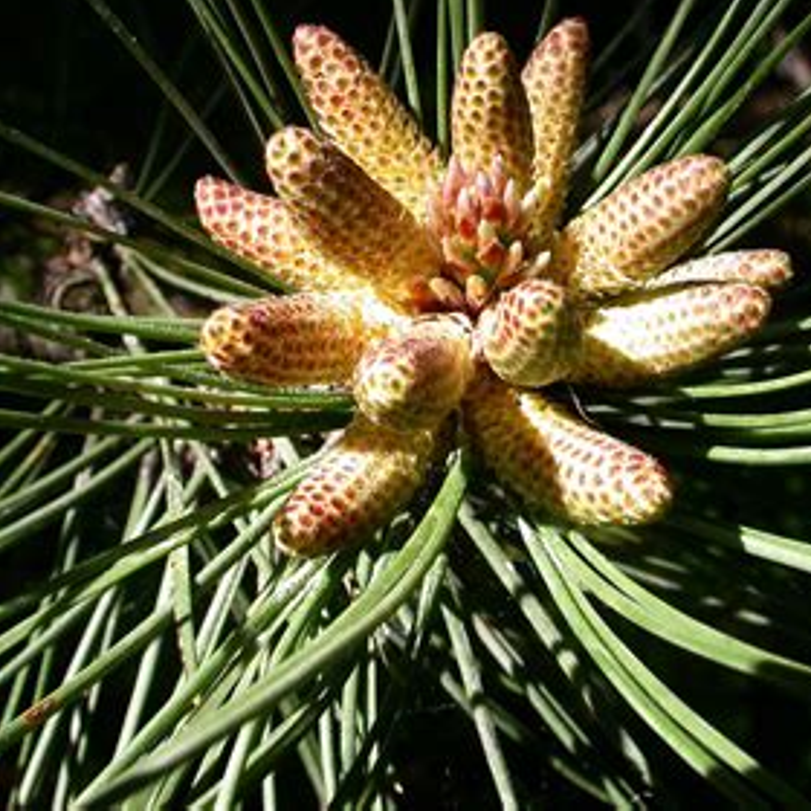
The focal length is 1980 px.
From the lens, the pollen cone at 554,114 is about 20.9 centimeters away.
